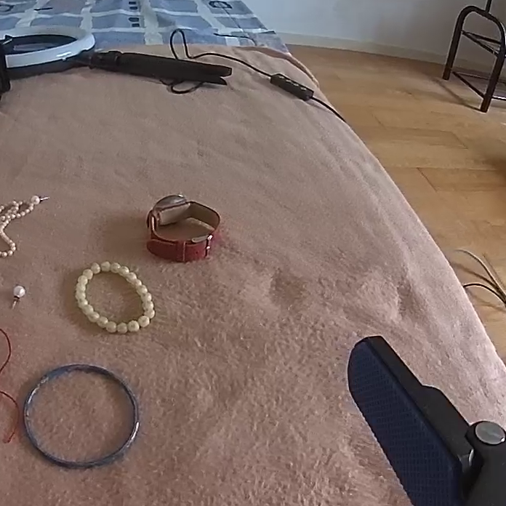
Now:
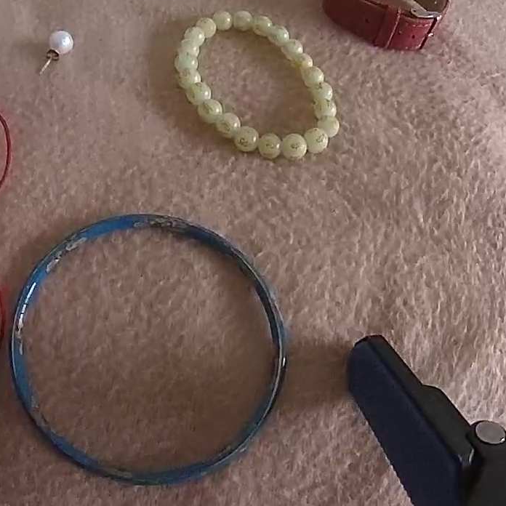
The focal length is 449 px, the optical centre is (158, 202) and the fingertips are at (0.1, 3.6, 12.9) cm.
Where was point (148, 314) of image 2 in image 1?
[79, 403]
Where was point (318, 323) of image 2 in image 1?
[152, 395]
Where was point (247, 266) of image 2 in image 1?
[117, 378]
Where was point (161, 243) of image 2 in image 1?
[80, 375]
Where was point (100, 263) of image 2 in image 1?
[56, 387]
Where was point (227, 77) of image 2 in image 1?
[101, 298]
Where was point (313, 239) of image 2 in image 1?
[146, 362]
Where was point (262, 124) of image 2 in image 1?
[118, 318]
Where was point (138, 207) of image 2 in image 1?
[68, 363]
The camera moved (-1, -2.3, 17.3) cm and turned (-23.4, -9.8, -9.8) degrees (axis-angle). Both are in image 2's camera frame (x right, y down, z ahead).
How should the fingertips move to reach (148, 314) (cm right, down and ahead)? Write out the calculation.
Same point in image 1: (79, 403)
Lens distortion: too large to triangulate
Depth ≈ 11.2 cm
Right of the camera = (x - centre x) × depth / focal length = (148 - 158) × 11.2 / 449 = -0.2 cm
Down from the camera = (y - centre y) × depth / focal length = (314 - 202) × 11.2 / 449 = 2.8 cm
Offset = (right, down, depth) - fingertips = (-0.2, 2.8, 11.2) - (0.1, 3.6, 12.9) = (-0.3, -0.8, -1.7) cm
Between the fingers? maybe
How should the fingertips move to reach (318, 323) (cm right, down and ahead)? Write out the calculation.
Same point in image 1: (152, 395)
Lens distortion: too large to triangulate
Depth ≈ 11.0 cm
Right of the camera ≈ 4.2 cm
Down from the camera ≈ 3.2 cm
Offset = (right, down, depth) - fingertips = (4.2, 3.2, 11.0) - (0.1, 3.6, 12.9) = (4.1, -0.4, -1.9) cm
Between the fingers? maybe
